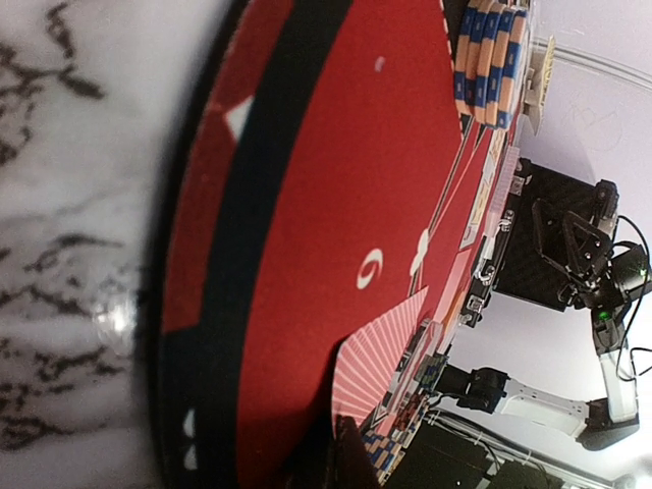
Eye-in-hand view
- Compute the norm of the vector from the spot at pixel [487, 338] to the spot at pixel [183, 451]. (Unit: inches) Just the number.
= 35.6
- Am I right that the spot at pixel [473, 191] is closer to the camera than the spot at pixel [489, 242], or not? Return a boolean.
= True
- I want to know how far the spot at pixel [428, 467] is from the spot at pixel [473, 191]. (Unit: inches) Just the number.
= 39.8
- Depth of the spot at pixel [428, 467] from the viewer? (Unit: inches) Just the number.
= 34.8
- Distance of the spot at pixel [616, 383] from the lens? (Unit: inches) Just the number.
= 16.1
